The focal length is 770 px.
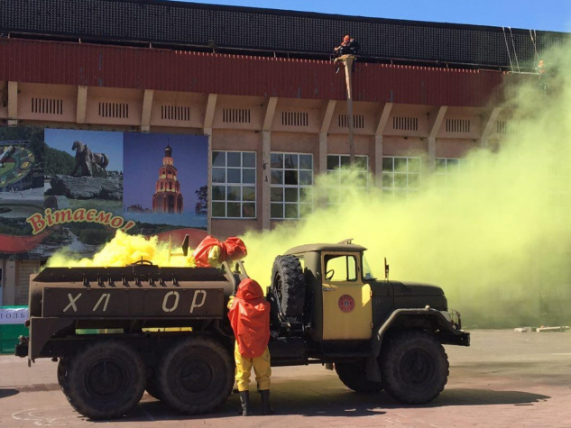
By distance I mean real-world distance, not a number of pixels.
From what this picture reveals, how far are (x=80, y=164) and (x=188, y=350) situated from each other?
1976 cm

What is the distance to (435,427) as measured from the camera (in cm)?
1000

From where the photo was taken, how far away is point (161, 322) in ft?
38.0

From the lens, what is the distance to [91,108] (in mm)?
30140

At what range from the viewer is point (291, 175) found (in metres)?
32.7

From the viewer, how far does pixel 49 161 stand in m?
29.4

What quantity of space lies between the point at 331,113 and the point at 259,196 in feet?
15.1

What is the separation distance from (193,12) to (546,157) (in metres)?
16.9

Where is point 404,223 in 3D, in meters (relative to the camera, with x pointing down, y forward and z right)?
(0.23, 19.18, 2.97)

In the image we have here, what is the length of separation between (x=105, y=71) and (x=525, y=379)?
20.3 m

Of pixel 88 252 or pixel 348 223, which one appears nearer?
pixel 348 223

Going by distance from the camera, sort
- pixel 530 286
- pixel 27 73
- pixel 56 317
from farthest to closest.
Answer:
pixel 530 286, pixel 27 73, pixel 56 317

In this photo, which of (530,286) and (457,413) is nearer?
(457,413)

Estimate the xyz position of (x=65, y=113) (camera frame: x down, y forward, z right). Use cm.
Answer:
(-392, 2988, -855)

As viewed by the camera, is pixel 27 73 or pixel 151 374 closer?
pixel 151 374

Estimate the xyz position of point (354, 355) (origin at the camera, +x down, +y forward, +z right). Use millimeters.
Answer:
(2262, 12250, 1109)

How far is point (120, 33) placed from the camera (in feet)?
107

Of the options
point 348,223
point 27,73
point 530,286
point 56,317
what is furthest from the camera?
point 530,286

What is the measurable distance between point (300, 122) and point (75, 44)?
9.61 m

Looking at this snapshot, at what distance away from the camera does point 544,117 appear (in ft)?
86.9

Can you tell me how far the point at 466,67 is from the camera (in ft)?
120

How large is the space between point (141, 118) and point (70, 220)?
485 centimetres

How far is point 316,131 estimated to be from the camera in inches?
1288
